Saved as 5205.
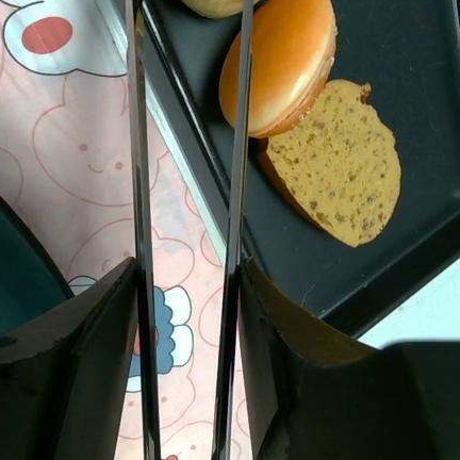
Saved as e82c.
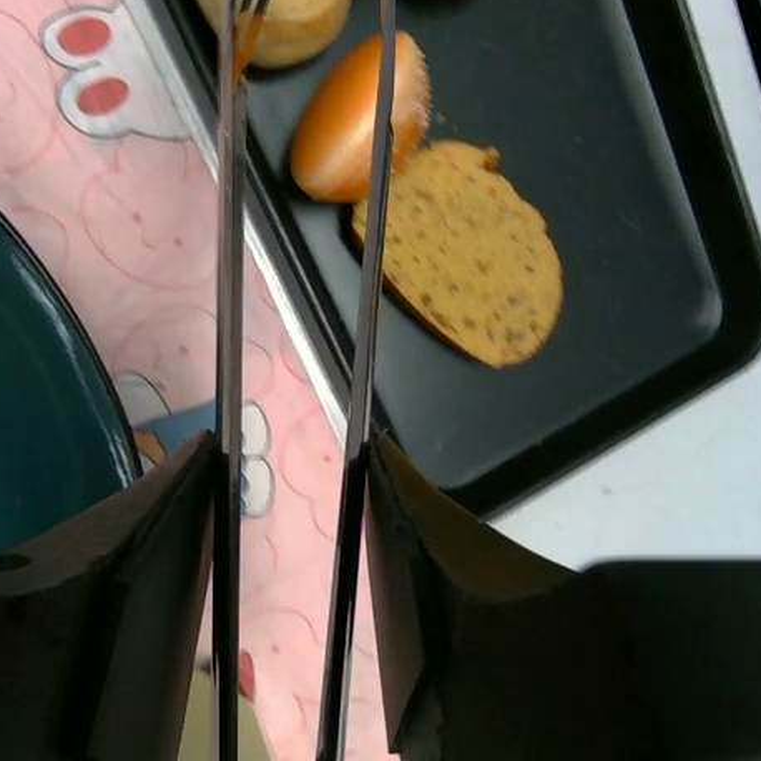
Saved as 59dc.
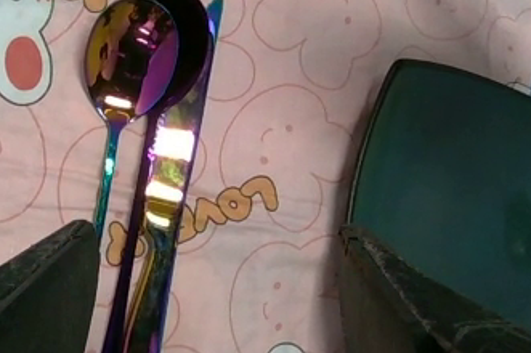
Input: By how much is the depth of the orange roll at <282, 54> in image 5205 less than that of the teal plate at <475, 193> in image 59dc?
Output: 6.3 inches.
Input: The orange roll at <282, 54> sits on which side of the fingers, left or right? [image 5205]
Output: Right.
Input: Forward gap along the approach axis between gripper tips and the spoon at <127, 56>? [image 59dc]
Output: 4.5 inches.
